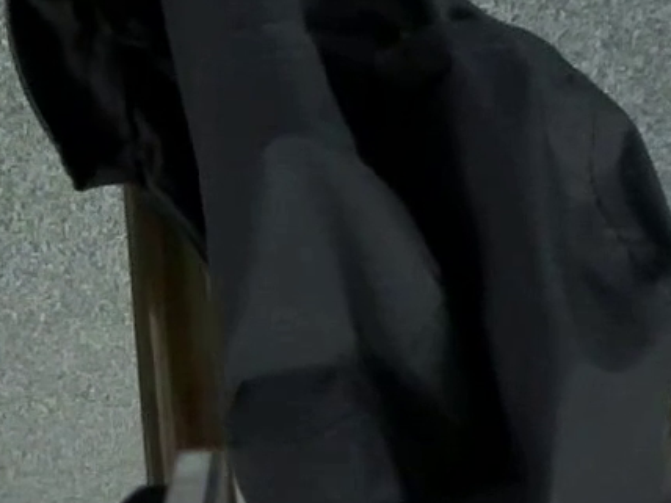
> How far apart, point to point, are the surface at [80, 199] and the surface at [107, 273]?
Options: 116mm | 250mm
250mm
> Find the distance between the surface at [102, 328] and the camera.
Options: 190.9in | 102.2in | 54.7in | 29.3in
102.2in
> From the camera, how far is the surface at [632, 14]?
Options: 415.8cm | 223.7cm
223.7cm
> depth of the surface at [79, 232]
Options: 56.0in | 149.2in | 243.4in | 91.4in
91.4in
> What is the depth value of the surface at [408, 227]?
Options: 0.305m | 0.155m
0.305m
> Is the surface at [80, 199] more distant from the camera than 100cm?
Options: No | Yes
Yes
